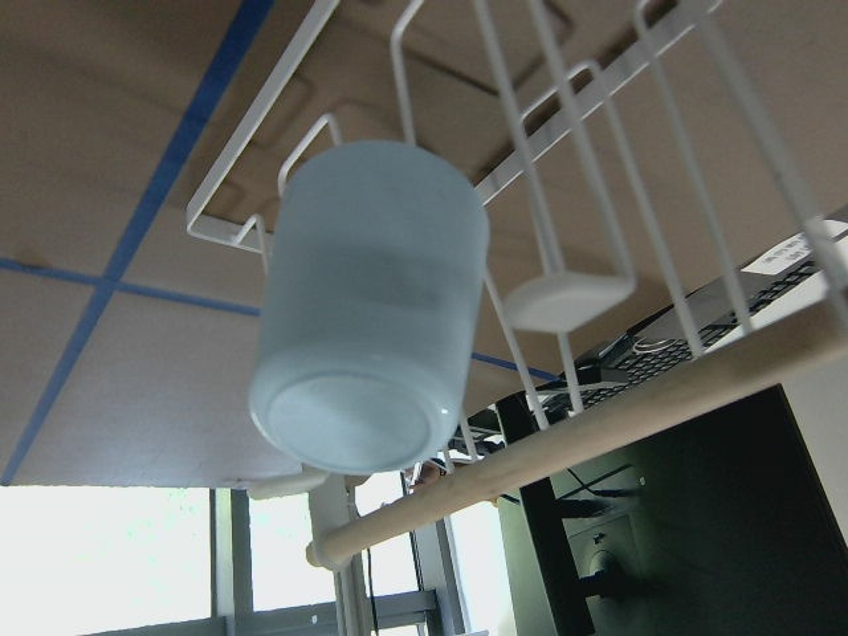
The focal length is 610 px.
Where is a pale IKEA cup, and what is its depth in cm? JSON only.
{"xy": [375, 285], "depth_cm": 15.6}
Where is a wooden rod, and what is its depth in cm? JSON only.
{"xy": [808, 338], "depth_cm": 13.4}
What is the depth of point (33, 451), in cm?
55.4
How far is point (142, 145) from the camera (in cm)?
27.3
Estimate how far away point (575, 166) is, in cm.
33.7
